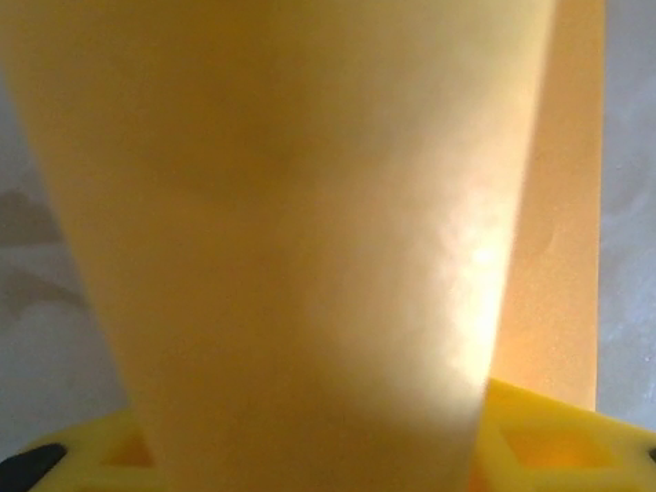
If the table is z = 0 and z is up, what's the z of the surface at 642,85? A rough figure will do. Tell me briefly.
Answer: Its height is 0.00m.
